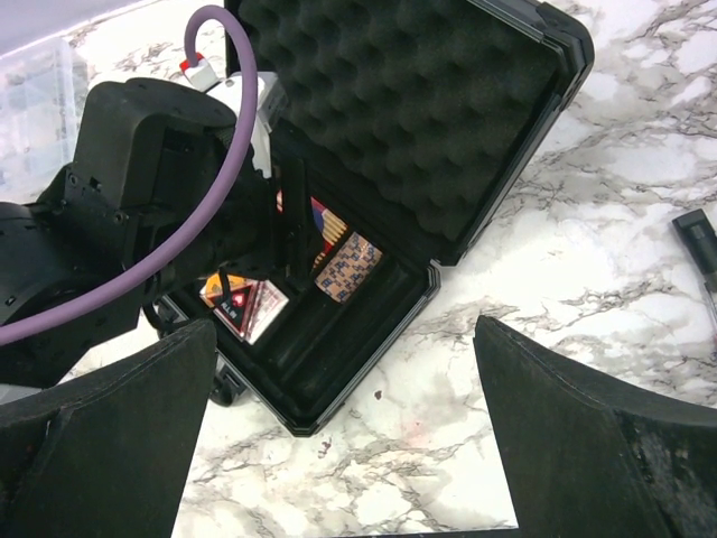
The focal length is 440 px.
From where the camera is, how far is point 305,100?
1.438ft

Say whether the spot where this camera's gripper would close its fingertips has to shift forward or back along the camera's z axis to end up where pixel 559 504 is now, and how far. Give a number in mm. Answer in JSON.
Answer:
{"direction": "back", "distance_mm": 63}

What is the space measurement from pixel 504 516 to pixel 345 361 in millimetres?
216

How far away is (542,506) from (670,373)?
401mm

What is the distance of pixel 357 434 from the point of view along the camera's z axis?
0.467 metres

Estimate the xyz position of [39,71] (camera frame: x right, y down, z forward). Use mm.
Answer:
(-460, -287, 619)

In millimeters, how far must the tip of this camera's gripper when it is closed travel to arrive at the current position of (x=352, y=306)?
315

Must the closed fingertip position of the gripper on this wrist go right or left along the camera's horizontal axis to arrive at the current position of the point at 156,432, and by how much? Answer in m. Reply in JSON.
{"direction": "left", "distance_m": 0.044}

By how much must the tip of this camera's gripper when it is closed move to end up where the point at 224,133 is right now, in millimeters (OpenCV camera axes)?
(-66, -92, 81)

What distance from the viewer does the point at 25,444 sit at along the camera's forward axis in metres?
0.064

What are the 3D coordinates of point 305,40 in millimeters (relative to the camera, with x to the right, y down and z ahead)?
(-52, -210, 397)

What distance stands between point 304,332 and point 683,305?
14.87 inches

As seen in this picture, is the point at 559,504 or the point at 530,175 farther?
the point at 530,175

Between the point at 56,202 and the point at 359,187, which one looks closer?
the point at 56,202

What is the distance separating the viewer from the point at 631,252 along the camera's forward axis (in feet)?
1.401

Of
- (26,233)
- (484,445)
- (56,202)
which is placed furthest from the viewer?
(484,445)

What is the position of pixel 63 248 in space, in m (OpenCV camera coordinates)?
(-0.147, -0.012, 0.213)

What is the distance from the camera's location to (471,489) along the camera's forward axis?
1.422 ft

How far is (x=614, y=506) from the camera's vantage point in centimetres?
6.9

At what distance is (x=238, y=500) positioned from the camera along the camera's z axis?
488mm

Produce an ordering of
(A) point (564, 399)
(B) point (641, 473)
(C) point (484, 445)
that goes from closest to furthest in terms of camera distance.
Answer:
(B) point (641, 473) < (A) point (564, 399) < (C) point (484, 445)

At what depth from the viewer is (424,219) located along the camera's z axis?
1.380 feet

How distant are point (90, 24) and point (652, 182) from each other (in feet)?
2.514

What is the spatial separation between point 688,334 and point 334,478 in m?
0.377

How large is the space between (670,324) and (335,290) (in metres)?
0.322

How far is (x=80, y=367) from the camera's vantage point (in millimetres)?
561

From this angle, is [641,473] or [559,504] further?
[559,504]
